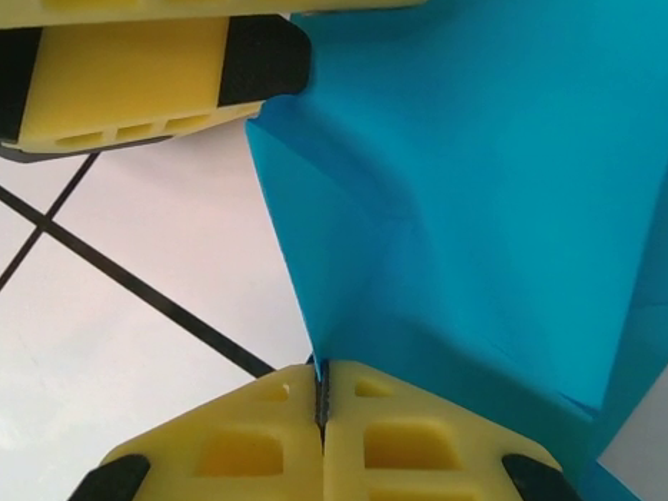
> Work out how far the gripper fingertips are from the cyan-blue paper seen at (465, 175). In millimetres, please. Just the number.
49
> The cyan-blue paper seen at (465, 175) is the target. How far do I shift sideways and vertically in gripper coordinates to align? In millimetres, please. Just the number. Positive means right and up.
28, 26
